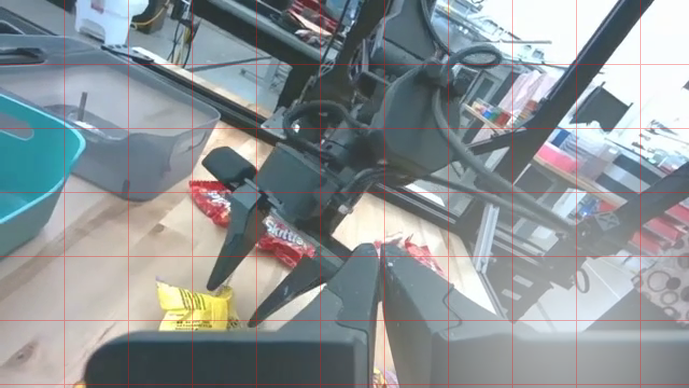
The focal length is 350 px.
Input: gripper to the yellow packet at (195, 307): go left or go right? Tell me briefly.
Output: left
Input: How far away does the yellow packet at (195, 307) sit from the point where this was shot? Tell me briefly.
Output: Approximately 250 millimeters.
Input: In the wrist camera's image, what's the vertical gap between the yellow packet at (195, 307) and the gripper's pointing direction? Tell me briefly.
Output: Looks like 105 millimeters down.
